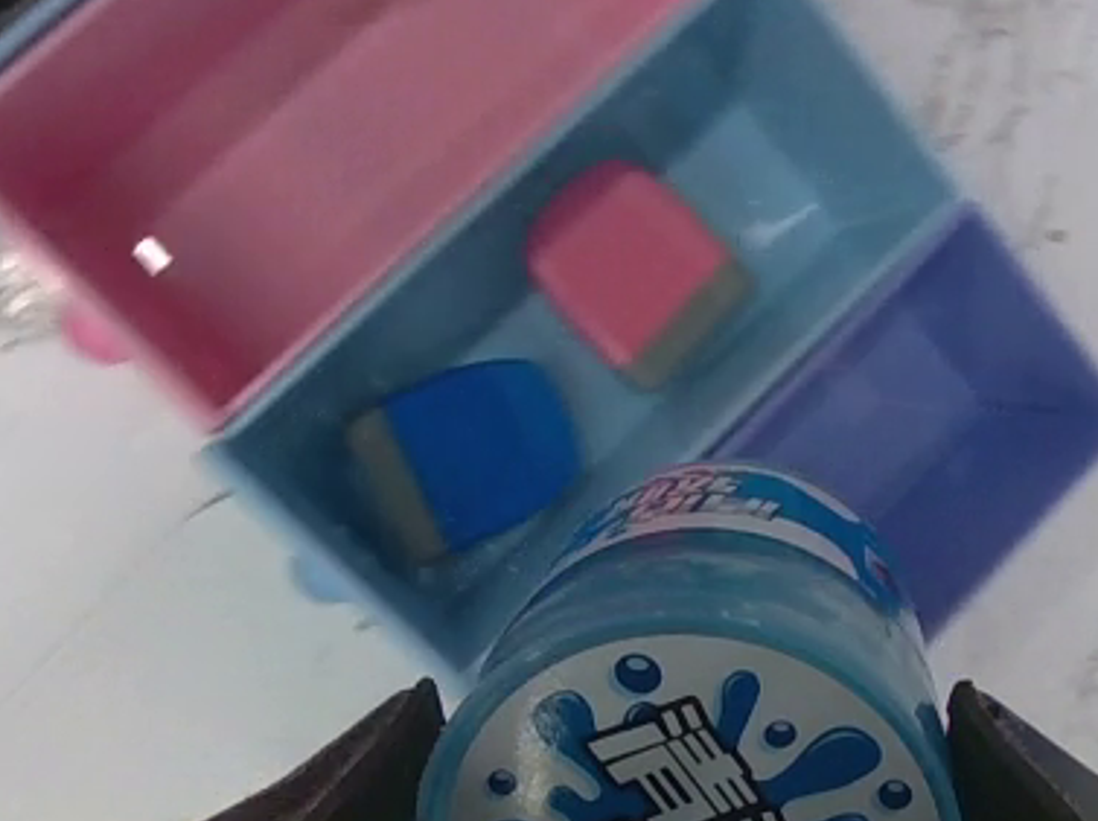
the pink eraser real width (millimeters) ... 53
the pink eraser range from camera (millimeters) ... 296
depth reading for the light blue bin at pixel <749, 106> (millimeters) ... 316
